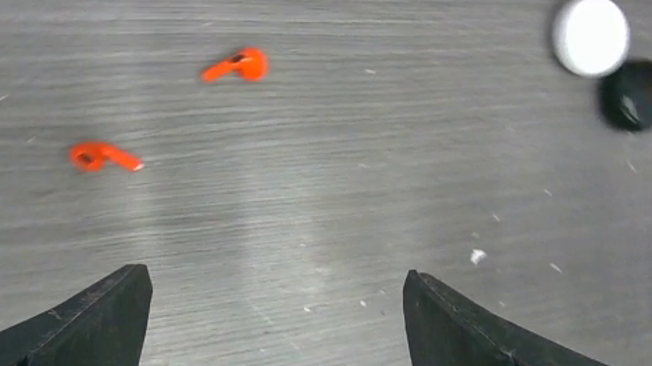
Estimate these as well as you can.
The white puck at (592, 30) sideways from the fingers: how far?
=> Right: 195 mm.
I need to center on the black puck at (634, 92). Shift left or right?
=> Right.
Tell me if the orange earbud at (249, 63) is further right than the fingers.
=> No.
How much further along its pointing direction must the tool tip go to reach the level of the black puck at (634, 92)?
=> 200 mm.
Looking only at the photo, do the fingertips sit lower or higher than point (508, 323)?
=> Higher.
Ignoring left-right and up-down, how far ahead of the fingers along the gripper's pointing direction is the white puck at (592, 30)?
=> 221 mm.
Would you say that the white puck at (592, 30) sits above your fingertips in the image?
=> Yes.
